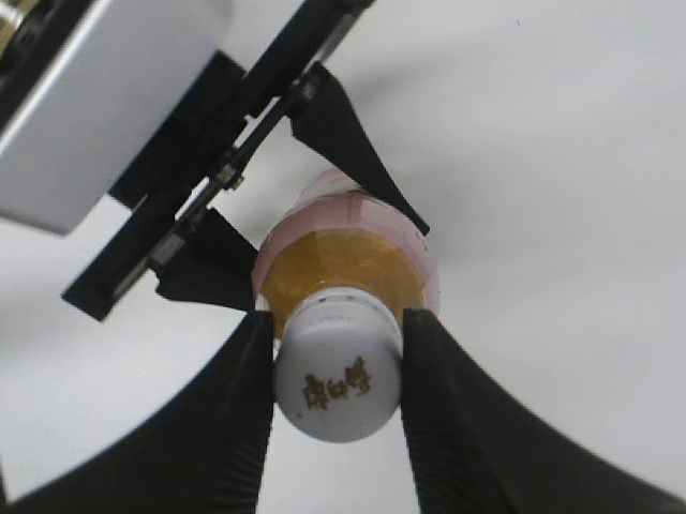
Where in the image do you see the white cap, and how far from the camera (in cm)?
[337,371], 11.1 cm

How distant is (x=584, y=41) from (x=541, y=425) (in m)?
0.321

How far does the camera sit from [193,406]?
80 mm

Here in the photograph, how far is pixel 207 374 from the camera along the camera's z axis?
9.0 cm

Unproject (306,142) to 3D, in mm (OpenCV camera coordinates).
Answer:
(-14, -33, 182)

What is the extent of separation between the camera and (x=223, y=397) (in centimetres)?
8.3

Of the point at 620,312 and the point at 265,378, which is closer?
the point at 265,378

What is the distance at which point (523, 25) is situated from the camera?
330 mm

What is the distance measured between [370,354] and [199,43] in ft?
0.239

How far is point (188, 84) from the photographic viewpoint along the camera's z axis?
109 millimetres

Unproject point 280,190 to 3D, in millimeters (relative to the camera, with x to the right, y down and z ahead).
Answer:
(-40, -29, 324)

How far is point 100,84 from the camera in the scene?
0.339 ft

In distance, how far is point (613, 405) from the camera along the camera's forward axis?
34.3 cm

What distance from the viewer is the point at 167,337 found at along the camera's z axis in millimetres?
324

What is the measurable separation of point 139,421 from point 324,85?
0.251 metres

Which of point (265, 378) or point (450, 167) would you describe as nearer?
point (265, 378)

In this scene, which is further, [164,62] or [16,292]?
[16,292]

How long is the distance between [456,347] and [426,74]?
0.853 ft
